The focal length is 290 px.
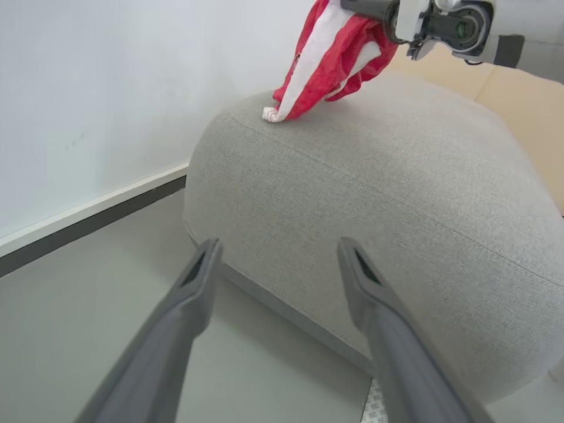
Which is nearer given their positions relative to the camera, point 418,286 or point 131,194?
point 418,286

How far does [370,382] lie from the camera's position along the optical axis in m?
0.473

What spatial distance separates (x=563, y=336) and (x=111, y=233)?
28.83 inches

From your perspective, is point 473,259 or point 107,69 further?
point 107,69

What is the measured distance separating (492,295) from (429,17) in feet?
1.004

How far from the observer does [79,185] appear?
50.4 centimetres

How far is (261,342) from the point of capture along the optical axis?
481 millimetres

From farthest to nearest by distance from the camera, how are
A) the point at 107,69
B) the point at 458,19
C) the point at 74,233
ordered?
1. the point at 74,233
2. the point at 107,69
3. the point at 458,19

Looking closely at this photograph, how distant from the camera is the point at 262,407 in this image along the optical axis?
1.312 feet

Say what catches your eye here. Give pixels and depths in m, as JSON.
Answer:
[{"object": "dark baseboard", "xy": [49, 244], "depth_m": 0.495}, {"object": "light-grey seat", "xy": [396, 194], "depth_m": 0.341}]

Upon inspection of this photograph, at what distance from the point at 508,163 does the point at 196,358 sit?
56.5 centimetres

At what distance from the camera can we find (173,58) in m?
0.554

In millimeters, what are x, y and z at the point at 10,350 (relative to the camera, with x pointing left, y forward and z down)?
(379, 361, 194)

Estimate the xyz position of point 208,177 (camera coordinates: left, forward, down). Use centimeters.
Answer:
(10.6, 41.6, -5.0)

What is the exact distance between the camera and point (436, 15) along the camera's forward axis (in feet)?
1.015

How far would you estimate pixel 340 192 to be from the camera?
0.349 m

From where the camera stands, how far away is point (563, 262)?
0.314m

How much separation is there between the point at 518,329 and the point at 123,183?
27.03 inches
